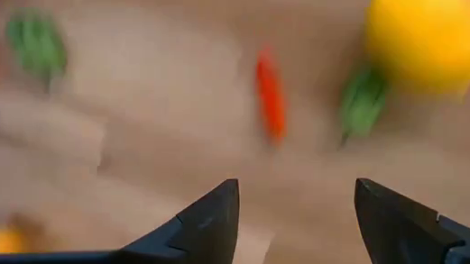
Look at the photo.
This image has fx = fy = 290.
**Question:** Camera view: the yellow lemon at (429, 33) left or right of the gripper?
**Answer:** right

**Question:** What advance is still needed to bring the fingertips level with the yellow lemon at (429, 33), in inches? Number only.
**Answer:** 1.8

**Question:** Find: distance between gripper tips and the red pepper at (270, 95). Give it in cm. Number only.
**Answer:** 8.9

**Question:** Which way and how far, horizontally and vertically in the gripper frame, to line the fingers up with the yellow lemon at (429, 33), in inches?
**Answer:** right: 2.3, up: 2.2

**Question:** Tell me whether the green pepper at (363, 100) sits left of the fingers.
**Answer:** no

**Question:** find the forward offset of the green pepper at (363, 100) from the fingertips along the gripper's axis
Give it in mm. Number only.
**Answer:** 73

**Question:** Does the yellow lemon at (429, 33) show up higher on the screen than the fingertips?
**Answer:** yes

